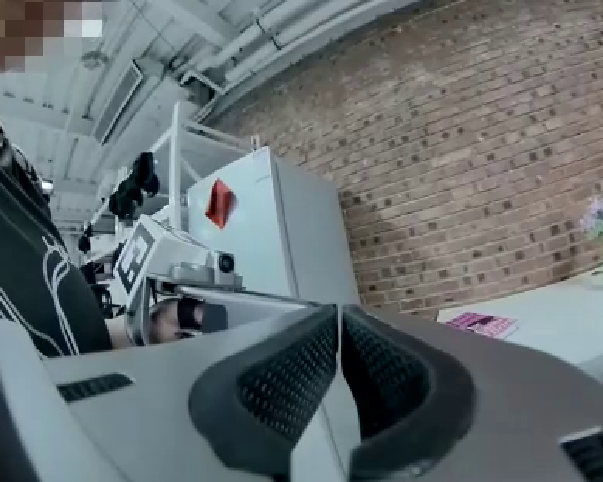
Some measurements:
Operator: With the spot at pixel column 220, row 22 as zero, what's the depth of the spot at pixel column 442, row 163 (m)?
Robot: -0.28 metres
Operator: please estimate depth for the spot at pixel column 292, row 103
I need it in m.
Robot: 1.58 metres
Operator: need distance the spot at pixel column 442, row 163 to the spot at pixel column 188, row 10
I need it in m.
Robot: 1.97 metres
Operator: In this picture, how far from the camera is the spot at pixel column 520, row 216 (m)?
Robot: 0.84 metres
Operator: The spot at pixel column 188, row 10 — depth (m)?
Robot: 1.07 metres
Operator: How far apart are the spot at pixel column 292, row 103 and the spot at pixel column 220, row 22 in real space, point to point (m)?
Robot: 0.91 metres
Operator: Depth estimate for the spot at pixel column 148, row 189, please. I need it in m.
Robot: 1.25 metres
